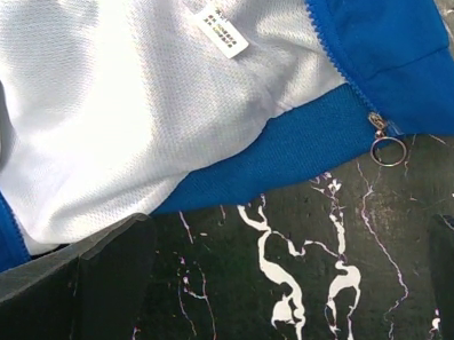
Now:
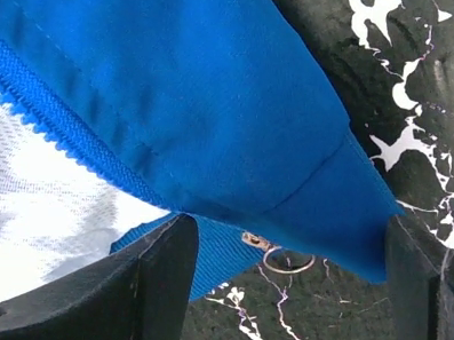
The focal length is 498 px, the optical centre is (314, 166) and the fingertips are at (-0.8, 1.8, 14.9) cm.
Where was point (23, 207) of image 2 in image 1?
[260, 44]
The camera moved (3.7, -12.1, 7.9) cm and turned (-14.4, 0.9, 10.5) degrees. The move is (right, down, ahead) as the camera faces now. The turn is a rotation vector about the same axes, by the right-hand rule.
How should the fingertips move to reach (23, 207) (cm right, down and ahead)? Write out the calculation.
Same point in image 1: (260, 44)
Lens distortion: small
With the camera's turn undone = (260, 44) rotated by (14.4, -0.9, -10.5) degrees = (211, -86)
Disparity in y = -86 - 207 = -293 px
Pixels from centre = -86 - 166 = -252 px
Depth = (focal length * move down - pixels from centre * move ahead) / disparity = (498 * (-12.1) - (-252) * 7.9) / (-293) = (-6025.8 - (-1990.8)) / (-293) = -4035 / (-293) = 13.8 cm
Right of the camera ~ -8.2 cm
Down from the camera ~ 1.2 cm
Offset = (right, down, depth) - fingertips = (-8.2, 1.2, 13.8) - (-0.8, 1.8, 14.9) = (-7.4, -0.6, -1.1) cm
If I closed now, would that point be between the fingertips? no
